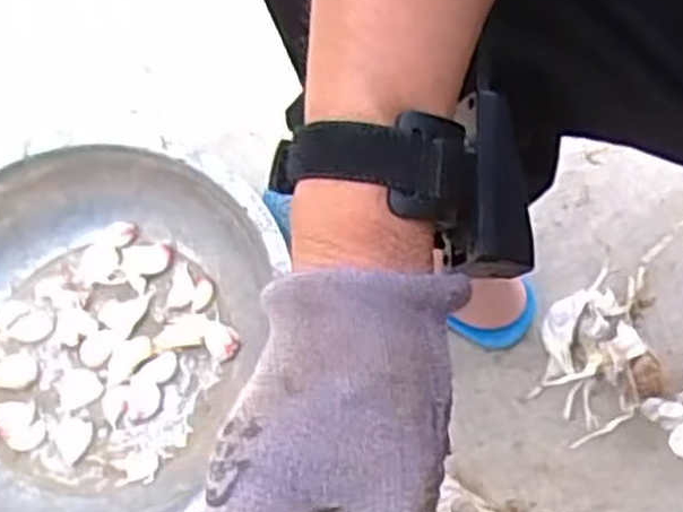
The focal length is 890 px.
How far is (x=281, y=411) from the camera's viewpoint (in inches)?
10.97

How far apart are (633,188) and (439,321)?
0.584m

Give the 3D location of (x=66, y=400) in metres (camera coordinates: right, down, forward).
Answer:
(-0.235, 0.122, 0.789)

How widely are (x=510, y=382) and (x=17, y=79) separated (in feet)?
1.909

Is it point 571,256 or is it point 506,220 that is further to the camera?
point 571,256

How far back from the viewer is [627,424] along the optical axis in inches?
28.75

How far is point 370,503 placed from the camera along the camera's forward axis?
0.926 feet

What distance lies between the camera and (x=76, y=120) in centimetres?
98.7

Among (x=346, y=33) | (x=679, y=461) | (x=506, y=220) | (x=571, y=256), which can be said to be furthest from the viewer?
(x=571, y=256)

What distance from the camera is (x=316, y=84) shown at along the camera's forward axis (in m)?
0.299

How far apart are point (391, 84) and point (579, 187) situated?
57.2 cm

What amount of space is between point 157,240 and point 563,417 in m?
0.395

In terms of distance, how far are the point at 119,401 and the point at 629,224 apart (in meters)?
0.475

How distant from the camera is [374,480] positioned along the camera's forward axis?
0.914 ft

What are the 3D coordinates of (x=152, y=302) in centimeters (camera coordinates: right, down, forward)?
(-16.9, 4.0, 81.5)

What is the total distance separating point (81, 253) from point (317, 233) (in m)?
0.600

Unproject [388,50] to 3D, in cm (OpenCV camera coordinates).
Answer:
(1.5, -6.8, 28.7)

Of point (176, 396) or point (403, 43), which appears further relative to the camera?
point (176, 396)

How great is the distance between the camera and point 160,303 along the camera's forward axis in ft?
2.671

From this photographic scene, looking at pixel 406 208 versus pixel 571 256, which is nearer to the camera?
pixel 406 208

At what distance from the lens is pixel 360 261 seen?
28.6 cm

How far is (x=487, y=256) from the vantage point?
0.327 metres

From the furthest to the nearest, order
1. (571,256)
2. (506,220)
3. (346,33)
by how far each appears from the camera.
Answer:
(571,256), (506,220), (346,33)
